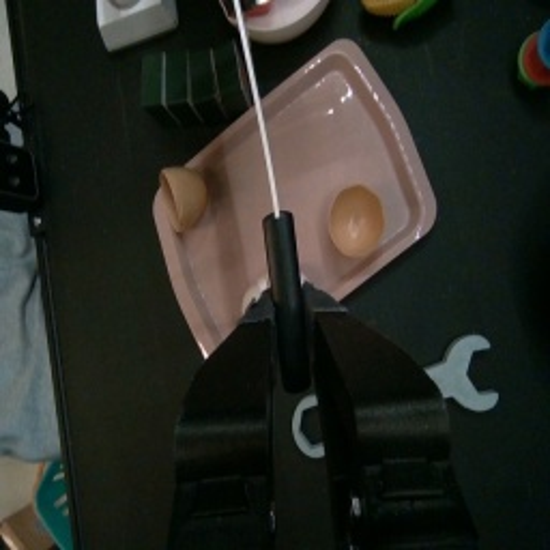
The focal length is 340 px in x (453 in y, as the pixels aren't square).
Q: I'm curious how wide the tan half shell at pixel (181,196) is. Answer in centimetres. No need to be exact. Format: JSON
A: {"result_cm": 4}
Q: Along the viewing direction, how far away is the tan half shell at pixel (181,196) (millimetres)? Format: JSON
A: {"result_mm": 275}
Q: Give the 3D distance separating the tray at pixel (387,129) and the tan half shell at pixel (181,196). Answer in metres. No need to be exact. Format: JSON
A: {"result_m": 0.18}
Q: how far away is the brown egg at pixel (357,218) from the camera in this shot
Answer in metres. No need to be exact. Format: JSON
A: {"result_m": 0.26}
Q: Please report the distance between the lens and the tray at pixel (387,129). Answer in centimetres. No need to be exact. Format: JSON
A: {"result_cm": 28}
